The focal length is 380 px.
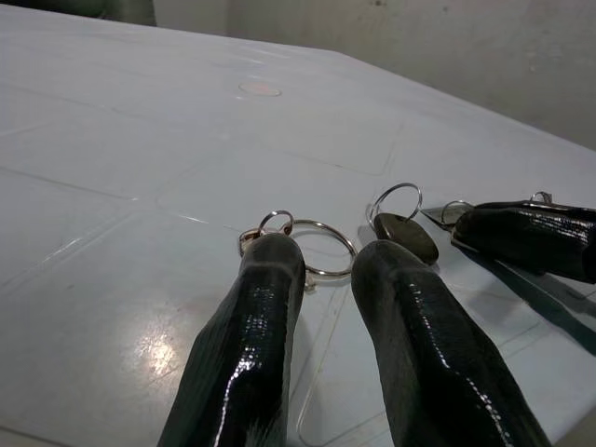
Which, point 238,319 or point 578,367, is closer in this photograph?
point 238,319

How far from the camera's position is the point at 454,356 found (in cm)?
6.0

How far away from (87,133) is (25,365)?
17.2 centimetres

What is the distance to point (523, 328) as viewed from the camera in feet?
0.53

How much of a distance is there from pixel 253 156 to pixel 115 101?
0.13 meters

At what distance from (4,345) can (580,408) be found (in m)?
0.19

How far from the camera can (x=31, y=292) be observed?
0.416 ft

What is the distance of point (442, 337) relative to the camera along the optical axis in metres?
0.06

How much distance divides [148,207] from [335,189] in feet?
0.36

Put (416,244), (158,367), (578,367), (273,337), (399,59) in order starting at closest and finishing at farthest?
(273,337) < (158,367) < (578,367) < (416,244) < (399,59)

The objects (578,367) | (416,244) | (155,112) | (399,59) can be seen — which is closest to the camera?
(578,367)

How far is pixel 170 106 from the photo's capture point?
310mm

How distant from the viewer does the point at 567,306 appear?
0.598ft

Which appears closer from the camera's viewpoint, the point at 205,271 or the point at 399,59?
the point at 205,271

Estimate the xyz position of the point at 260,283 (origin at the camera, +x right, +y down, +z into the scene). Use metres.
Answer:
(-0.008, 0.011, 0.073)

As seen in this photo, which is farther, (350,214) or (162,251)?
(350,214)

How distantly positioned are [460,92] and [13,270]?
2.981 ft

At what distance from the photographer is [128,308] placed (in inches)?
5.10

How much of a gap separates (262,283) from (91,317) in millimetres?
82

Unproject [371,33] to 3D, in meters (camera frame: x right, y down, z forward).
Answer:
(0.174, -0.484, 0.954)

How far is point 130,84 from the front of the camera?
1.120 ft

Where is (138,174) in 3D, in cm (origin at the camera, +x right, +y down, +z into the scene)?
(-8.9, -2.7, 20.5)

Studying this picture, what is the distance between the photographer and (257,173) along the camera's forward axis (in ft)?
0.77
